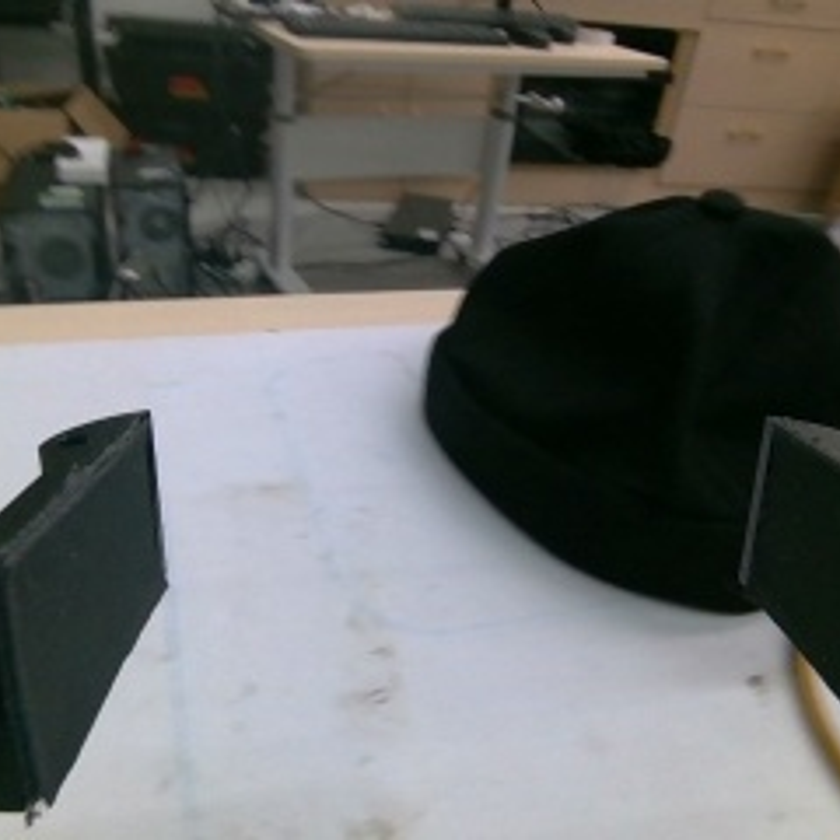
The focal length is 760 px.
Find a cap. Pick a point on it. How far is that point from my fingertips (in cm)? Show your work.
Where the fingertips would meet: at (443, 470), depth: about 11.4 cm
Cap: at (666, 386), depth: about 25.7 cm
Forward = object depth - fingertip depth = 25.7 - 11.4 = 14.3 cm
Right of the fingertips: about 8.8 cm
Down from the fingertips: about -1.9 cm
Straight-line distance = sqrt(forward^2 + right^2 + down^2) = sqrt(14.3^2 + 8.8^2 + (-1.9)^2) = 16.9 cm
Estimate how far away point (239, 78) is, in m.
2.58
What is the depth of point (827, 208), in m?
2.94
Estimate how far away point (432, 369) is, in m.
0.32
